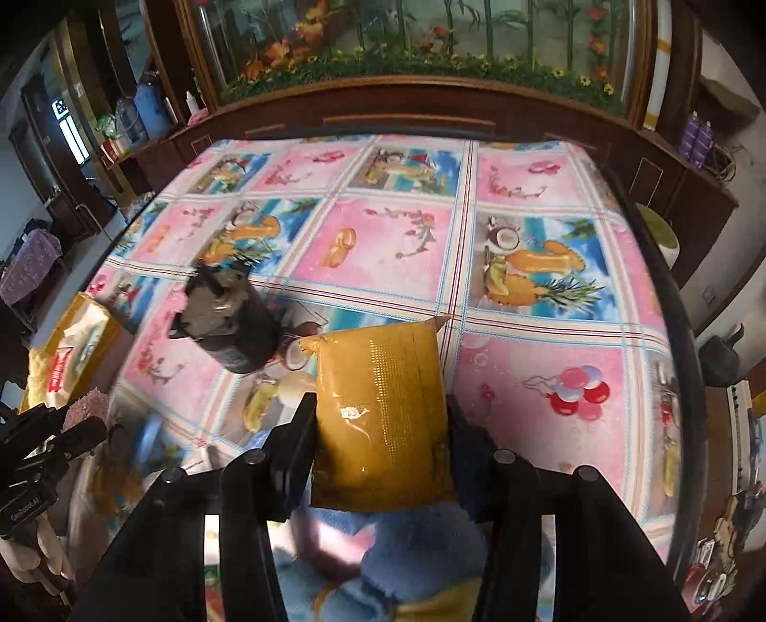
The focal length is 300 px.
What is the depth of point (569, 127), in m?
0.741
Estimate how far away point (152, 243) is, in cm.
29.2
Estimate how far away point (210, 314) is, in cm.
14.5
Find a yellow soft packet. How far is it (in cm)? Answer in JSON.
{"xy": [383, 412], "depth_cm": 8.3}
